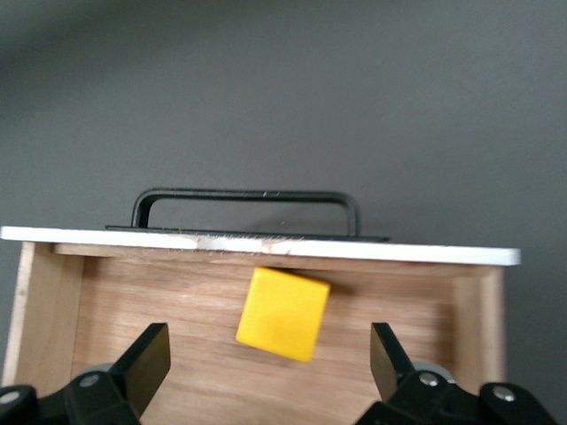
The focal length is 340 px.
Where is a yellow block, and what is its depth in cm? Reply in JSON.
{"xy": [284, 307], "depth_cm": 21.7}
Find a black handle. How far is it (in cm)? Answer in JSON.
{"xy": [143, 205], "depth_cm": 25.1}
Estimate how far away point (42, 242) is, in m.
0.229
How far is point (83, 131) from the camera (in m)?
0.425
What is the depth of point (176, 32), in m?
0.416
